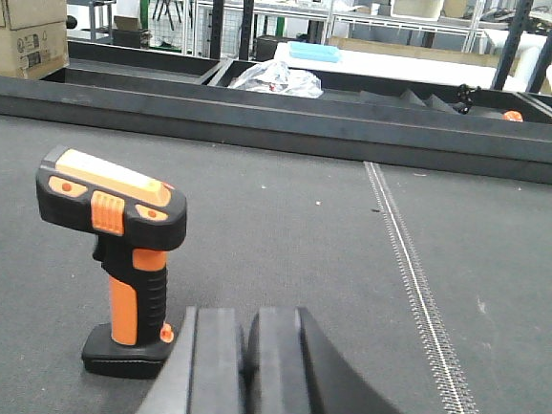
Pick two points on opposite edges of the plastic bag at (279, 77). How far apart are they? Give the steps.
Real size ~ 27.5 cm
Endpoints: (242, 73), (320, 82)
Size in the image = sqrt((320 - 242)**2 + (82 - 73)**2) = 79 px
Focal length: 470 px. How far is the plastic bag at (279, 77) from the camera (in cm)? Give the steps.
Depth = focal length * real size / size in the image = 470 * 27.5 / 79 = 163.6 cm
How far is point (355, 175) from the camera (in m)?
0.842
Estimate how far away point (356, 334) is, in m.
0.475
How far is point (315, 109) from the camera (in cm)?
112.5
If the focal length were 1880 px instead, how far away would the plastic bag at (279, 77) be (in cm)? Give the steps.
Depth = focal length * real size / size in the image = 1880 * 27.5 / 79 = 654.4 cm
